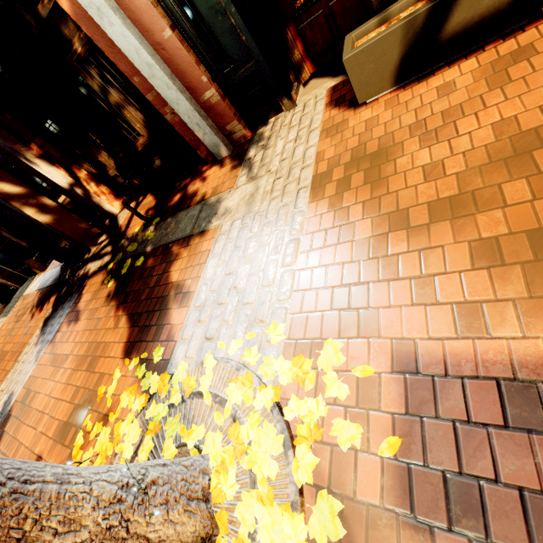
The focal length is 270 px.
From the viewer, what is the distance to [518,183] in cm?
162

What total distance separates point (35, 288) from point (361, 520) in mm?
9971

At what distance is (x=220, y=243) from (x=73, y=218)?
507 centimetres

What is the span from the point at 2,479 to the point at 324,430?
4.72 feet

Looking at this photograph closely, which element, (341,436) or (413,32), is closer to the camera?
(341,436)

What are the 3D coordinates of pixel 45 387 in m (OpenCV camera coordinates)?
(-3.35, 1.71, 4.02)

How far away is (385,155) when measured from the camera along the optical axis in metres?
2.41

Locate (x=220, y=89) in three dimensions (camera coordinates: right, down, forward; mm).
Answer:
(-757, -2684, 4004)

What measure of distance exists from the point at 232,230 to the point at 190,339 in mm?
1329

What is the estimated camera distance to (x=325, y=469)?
4.71ft

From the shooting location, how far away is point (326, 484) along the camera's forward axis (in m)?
1.40

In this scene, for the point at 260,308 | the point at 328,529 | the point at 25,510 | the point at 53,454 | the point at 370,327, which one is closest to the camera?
the point at 25,510

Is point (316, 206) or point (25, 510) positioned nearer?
point (25, 510)

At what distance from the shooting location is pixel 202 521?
1.53 m

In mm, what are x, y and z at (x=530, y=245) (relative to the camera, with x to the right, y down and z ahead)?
(1371, -137, 1437)

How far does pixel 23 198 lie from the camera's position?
5570 millimetres

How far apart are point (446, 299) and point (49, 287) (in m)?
8.81

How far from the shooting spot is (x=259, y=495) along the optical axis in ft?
4.98

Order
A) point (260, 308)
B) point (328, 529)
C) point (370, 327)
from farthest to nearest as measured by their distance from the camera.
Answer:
point (260, 308) → point (370, 327) → point (328, 529)

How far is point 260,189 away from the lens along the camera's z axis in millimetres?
3324

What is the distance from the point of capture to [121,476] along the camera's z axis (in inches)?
55.4

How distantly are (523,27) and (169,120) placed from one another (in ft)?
14.4

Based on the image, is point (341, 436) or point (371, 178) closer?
point (341, 436)
